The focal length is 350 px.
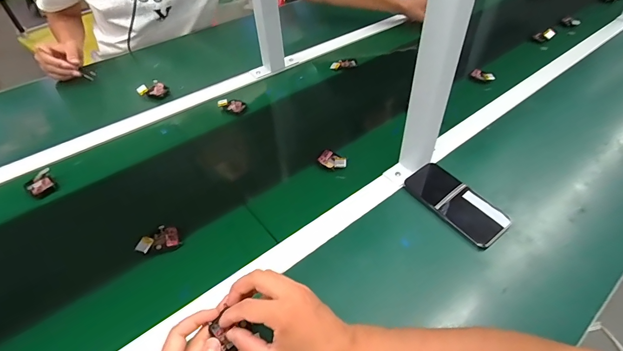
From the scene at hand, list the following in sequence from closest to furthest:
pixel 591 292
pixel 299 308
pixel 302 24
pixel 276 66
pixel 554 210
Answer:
pixel 299 308, pixel 591 292, pixel 554 210, pixel 276 66, pixel 302 24

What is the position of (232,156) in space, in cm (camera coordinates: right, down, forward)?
(-26.1, -6.3, 119.4)

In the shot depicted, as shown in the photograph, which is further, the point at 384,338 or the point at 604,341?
the point at 604,341

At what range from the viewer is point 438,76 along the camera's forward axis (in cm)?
45.0

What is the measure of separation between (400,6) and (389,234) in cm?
64.0

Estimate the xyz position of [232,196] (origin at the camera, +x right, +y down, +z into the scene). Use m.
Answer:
(-0.254, 0.067, 1.149)

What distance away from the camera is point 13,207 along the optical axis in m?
0.626

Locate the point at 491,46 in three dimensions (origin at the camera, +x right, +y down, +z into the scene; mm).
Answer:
(654, -467, 1213)

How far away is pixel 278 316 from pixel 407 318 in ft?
0.685

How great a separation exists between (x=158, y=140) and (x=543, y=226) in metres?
0.682

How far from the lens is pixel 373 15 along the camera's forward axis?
1.061m

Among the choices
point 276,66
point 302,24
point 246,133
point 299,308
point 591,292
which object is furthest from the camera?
point 302,24

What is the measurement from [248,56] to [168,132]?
1.700 ft

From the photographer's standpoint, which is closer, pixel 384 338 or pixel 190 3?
pixel 384 338

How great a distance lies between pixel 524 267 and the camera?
0.467m

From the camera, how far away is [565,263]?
1.509 ft

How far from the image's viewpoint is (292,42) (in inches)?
54.10

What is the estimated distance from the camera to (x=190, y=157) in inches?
41.57

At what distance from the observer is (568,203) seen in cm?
50.5

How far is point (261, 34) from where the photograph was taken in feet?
2.485

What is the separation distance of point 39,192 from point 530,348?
2.303 ft

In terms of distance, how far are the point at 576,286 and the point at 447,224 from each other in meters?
0.181

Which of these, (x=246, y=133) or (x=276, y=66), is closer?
(x=276, y=66)
